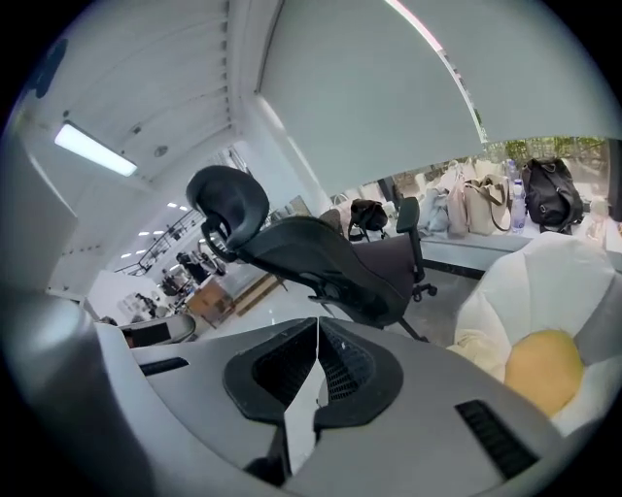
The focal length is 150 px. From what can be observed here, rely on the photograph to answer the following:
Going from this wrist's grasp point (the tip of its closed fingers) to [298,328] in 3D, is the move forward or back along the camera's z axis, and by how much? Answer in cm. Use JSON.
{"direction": "back", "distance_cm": 1.8}

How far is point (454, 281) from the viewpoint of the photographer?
0.807m

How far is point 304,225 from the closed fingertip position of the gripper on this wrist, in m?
0.140

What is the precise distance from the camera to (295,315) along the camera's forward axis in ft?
4.929

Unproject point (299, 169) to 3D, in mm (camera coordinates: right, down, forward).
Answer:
(-248, -1035, 1780)

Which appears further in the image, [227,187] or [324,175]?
[324,175]

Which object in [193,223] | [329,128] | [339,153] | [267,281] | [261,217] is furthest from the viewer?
[193,223]

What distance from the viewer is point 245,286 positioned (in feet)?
8.981

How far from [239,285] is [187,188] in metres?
3.105

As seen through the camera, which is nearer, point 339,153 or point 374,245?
point 374,245

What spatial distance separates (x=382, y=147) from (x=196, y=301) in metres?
3.294

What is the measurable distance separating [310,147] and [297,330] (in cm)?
186.3

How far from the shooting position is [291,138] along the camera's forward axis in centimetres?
163.1

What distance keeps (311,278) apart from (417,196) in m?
1.302

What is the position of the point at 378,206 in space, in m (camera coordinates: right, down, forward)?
(0.488, -0.344, 1.129)

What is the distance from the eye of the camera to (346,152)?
1.190m

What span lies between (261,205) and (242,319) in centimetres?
240.7

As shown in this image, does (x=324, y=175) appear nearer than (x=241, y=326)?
Yes

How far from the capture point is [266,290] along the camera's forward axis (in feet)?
7.579

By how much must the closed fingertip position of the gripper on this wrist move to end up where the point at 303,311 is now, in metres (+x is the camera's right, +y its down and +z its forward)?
(-0.156, 0.629, 1.404)

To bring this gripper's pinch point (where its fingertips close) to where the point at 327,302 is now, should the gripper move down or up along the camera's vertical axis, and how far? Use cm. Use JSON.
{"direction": "down", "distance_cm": 14.7}

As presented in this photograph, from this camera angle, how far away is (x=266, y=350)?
0.062 metres

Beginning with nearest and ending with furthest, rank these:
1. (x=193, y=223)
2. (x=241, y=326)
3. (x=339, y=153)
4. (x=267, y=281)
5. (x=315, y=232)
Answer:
(x=315, y=232)
(x=339, y=153)
(x=241, y=326)
(x=267, y=281)
(x=193, y=223)

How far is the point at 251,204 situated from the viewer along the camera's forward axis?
25.0 centimetres

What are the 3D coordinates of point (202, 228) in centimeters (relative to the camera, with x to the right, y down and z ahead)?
(-27.0, -4.6, 28.8)

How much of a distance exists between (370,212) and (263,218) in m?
1.101

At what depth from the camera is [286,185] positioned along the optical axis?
2275 mm
